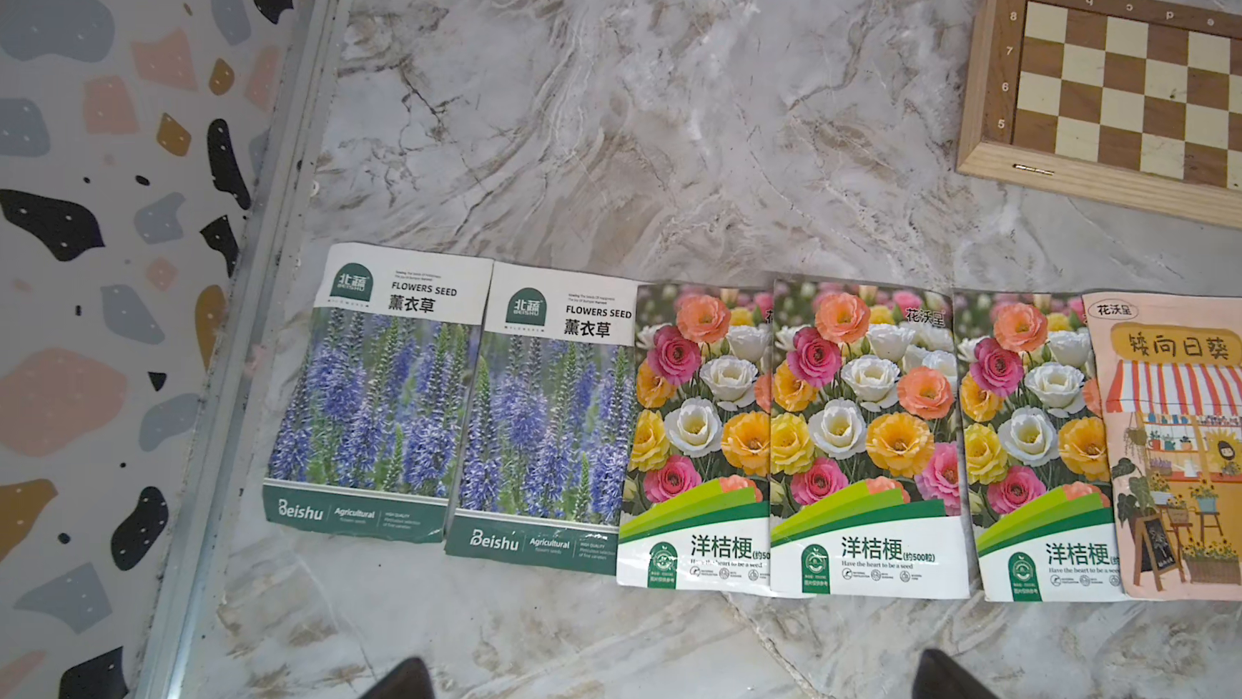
Operator: Would the multicoloured flower seed packet at (1039, 488) make it through a 4 centimeters-wide passage?
(A) No (B) Yes
Robot: (A)
Operator: Estimate the distance between the camera and the chessboard at (1178, 109).
(A) 16 centimeters (B) 30 centimeters
Robot: (B)
Operator: distance from the multicoloured flower seed packet at (1039, 488) to the chessboard at (1178, 109)?
(A) 12 centimeters (B) 24 centimeters
Robot: (B)
Operator: How far does the camera sit from the multicoloured flower seed packet at (1039, 488)?
(A) 7 centimeters (B) 3 centimeters (C) 28 centimeters (D) 14 centimeters
Robot: (C)
